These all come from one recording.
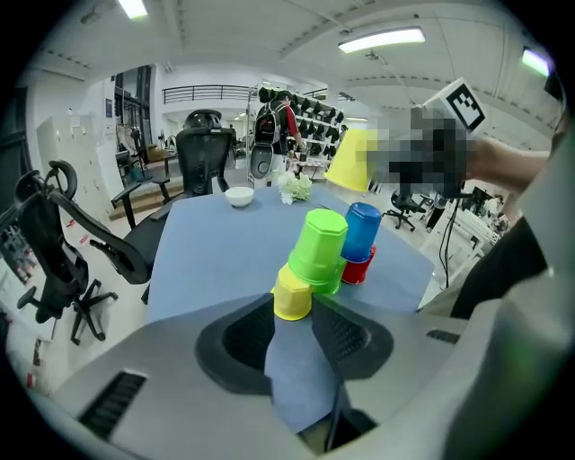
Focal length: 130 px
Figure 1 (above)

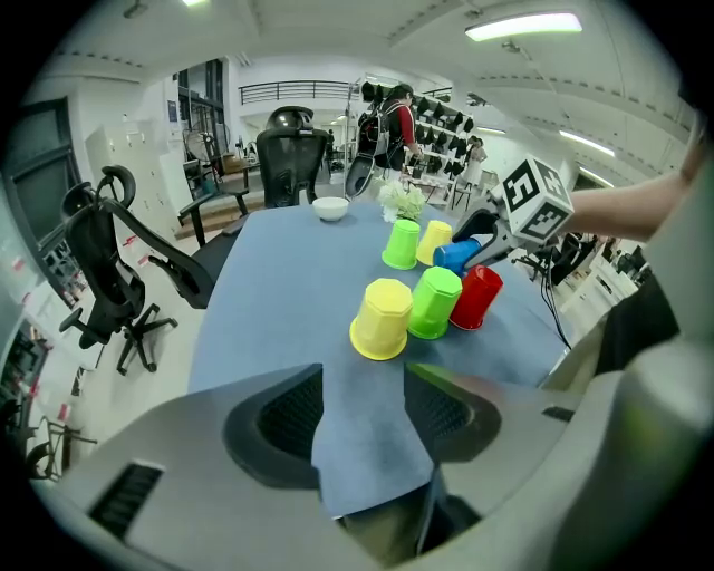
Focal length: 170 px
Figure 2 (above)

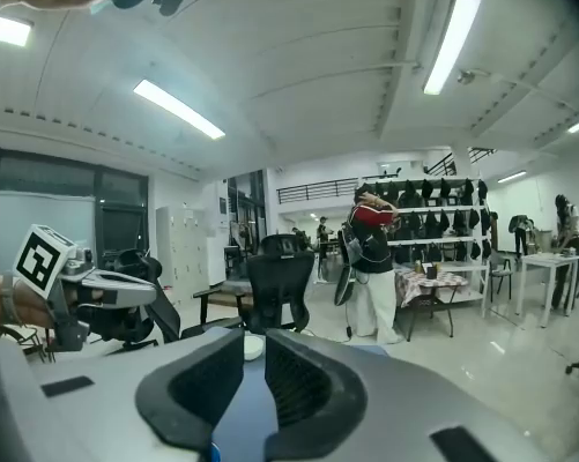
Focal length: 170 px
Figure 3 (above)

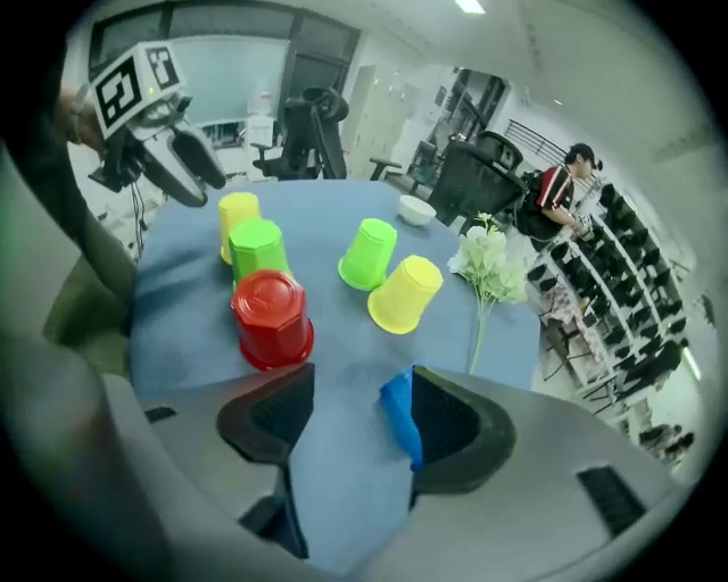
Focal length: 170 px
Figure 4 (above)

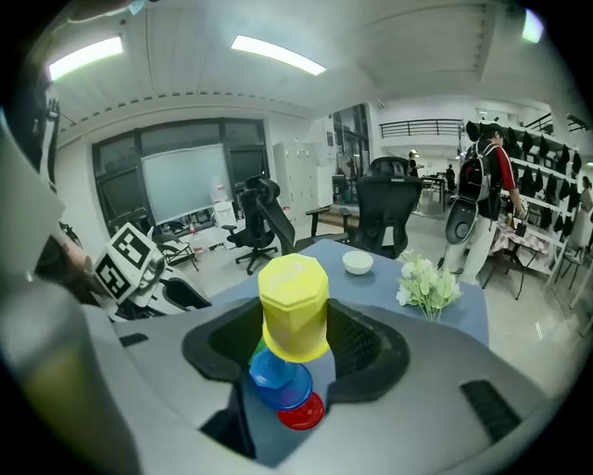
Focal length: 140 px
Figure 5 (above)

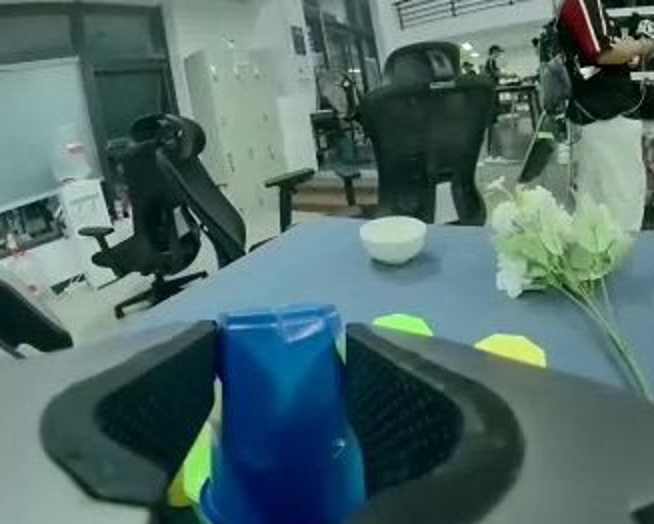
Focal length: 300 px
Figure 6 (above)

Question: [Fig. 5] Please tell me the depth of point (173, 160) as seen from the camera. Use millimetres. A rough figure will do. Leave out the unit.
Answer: 1995

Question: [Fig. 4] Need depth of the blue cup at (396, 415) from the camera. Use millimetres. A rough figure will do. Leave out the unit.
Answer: 131

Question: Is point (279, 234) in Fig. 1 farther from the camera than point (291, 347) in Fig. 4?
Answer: Yep

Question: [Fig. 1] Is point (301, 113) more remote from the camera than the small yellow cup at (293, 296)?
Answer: Yep

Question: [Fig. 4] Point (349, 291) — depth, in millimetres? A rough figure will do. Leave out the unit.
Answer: 228

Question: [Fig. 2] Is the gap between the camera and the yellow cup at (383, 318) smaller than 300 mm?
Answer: Yep

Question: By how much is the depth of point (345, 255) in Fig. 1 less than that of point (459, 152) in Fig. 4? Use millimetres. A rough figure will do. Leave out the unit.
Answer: 468

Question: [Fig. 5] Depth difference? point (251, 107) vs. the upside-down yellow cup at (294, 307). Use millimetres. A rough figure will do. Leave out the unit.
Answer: 2211

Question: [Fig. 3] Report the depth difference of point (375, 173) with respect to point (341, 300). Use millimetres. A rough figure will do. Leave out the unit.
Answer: 2726

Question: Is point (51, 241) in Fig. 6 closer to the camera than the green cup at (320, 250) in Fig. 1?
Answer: Nope

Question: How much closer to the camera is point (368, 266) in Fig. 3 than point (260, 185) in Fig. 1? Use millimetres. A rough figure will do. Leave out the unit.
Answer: 353

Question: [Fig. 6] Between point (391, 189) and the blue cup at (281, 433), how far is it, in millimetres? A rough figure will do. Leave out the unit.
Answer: 1105

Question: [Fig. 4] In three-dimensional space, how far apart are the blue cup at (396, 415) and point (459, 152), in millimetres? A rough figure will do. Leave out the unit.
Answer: 1050

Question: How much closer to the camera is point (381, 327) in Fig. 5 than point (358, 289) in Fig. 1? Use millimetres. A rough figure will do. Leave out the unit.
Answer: 196

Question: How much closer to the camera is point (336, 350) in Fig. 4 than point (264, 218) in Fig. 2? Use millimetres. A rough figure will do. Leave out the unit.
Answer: 289

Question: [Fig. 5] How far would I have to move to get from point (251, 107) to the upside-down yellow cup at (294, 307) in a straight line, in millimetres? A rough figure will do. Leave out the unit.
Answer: 3597

